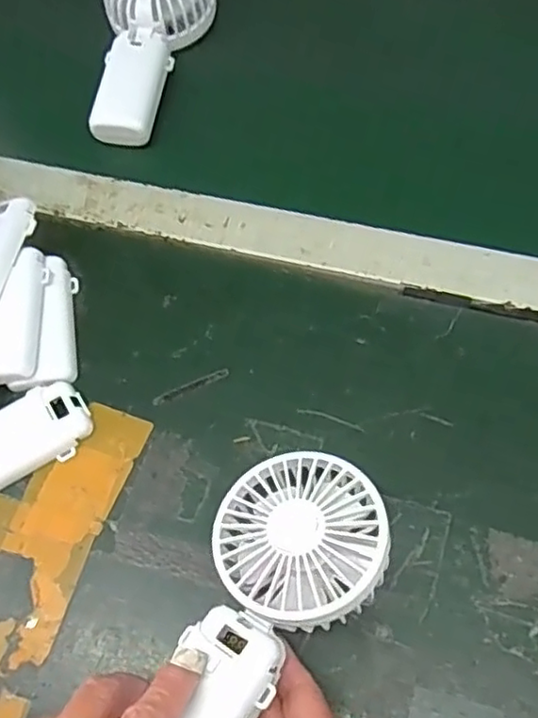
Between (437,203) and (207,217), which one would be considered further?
(437,203)

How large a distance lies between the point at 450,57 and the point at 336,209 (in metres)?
0.182

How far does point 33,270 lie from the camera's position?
418mm

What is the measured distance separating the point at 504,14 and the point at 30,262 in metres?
0.519

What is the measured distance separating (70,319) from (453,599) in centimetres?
29.1

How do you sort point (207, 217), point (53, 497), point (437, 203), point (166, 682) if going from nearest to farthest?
1. point (166, 682)
2. point (53, 497)
3. point (207, 217)
4. point (437, 203)

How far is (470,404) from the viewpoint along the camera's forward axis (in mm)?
397

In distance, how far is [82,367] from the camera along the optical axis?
0.413m

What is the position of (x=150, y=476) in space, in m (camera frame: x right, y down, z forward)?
(-0.071, 0.071, 0.381)

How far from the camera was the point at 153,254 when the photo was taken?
0.450 metres

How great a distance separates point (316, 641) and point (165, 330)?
21.3cm

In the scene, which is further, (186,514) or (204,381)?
(204,381)

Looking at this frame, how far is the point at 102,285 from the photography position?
44.2 cm

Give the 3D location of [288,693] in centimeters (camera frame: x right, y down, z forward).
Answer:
(0.9, 15.6, 29.2)

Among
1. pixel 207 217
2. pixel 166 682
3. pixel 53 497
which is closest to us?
pixel 166 682

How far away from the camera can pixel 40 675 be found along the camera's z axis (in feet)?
1.088

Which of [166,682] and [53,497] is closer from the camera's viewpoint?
[166,682]

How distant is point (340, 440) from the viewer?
0.391m

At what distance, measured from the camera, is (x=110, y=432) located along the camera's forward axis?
15.46 inches

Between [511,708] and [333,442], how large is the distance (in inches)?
6.61

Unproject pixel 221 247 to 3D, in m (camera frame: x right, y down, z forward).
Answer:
(-0.033, -0.076, 0.447)

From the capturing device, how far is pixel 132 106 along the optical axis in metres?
0.485

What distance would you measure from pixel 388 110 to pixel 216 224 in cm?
32.8
